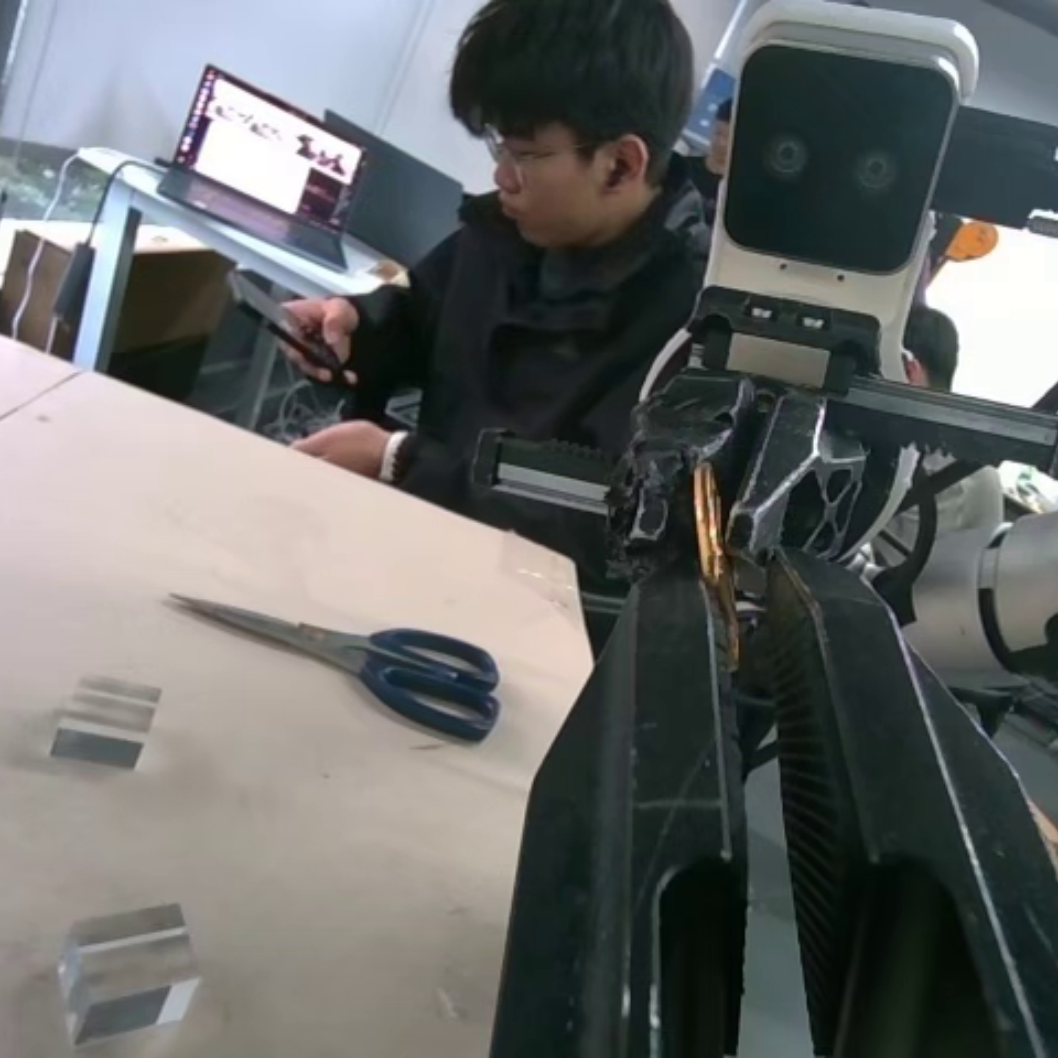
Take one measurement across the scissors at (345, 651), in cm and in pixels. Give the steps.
Real size ≈ 16.7 cm
Endpoints: (177, 595), (497, 702)
Size in pixels = sqrt((497 - 177)^2 + (702 - 595)^2) = 337 px
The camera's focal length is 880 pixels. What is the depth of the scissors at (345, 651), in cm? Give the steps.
Distance from the camera = focal length * real size / size in pixels = 880 * 16.7 / 337 = 43.6 cm
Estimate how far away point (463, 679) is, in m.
0.465
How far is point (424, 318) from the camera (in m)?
0.990
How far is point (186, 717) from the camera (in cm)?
36.4
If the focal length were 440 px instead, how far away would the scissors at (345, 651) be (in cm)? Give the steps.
Distance from the camera = focal length * real size / size in pixels = 440 * 16.7 / 337 = 21.8 cm
